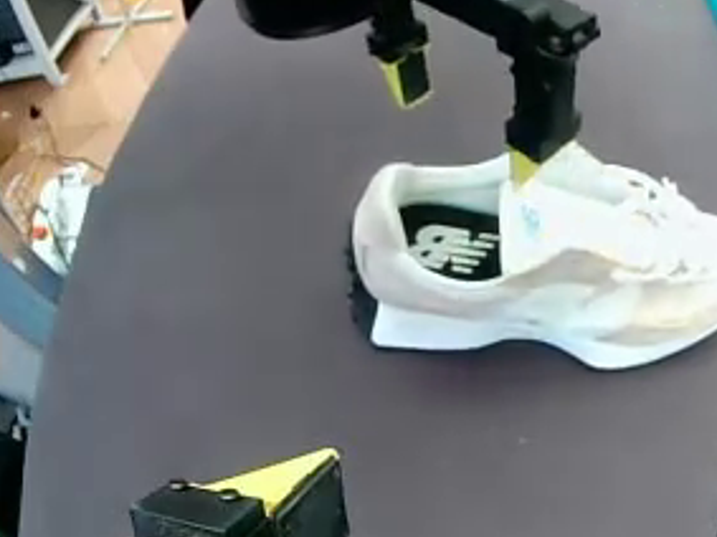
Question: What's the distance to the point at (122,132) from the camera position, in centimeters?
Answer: about 160.9 cm

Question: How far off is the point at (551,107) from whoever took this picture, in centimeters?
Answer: about 18.7 cm

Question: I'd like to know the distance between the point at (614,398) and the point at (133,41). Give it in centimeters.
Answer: about 212.2 cm

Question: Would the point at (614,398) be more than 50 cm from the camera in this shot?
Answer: no

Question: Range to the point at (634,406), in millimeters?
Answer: about 316 mm

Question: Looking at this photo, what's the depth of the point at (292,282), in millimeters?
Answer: about 396 mm

